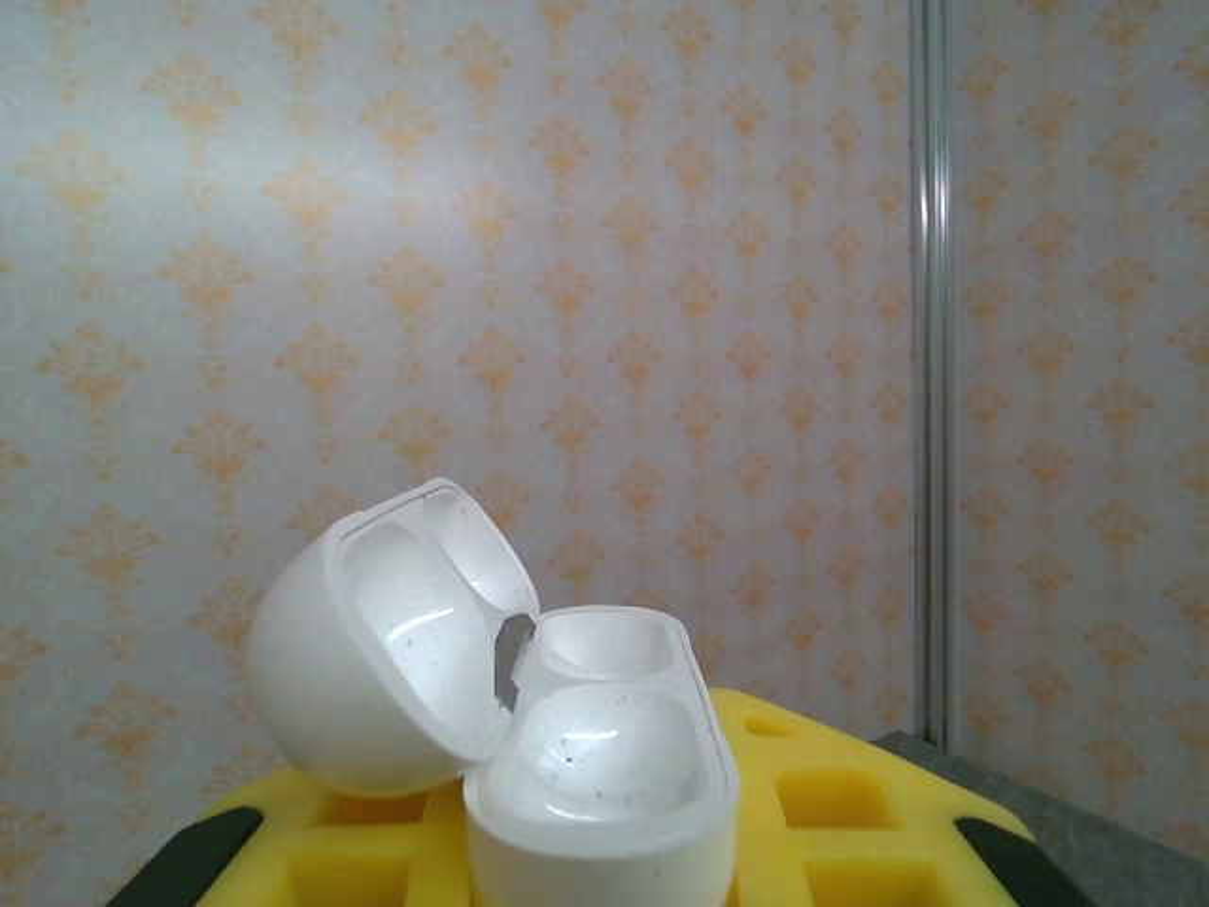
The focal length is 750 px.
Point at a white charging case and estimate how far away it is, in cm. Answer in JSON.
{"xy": [595, 775], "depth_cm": 6.4}
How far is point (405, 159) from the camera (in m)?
0.587
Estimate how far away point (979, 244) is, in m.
0.847
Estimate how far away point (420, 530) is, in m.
0.080
